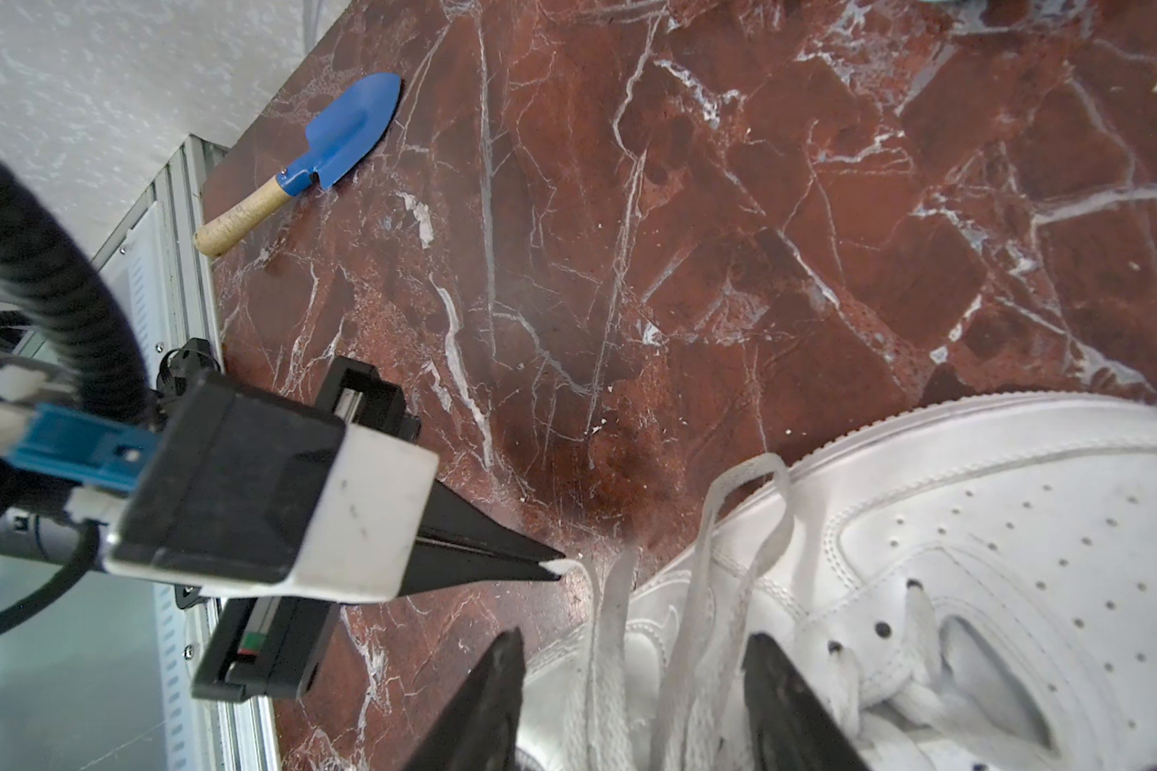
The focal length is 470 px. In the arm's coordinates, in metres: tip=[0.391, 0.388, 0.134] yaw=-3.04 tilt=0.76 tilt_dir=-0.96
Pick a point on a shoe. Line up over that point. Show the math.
Shoe: at (1025, 574)
Where the gripper would land: (704, 588)
Error right in the image ≈ 0.081 m
Error up in the image ≈ 0.010 m
Image right, in the arm's axes = (cos(yaw), sin(yaw)) = (cos(-3.04), sin(-3.04)) = (-0.995, -0.101)
Image up, in the arm's axes = (-sin(yaw), cos(yaw)) = (0.101, -0.995)
Move = error right × image right + error up × image up = 0.081 × (-0.995, -0.101) + 0.010 × (0.101, -0.995) = (-0.080, -0.018) m
Goal = tip + move = (0.391, 0.388) + (-0.080, -0.018) = (0.311, 0.370) m
Length of the move = √((-0.080)² + (-0.018)²) = 0.082 m
Lined up before moving (within 0.02 m)? 0.082 ≥ 0.02, so no
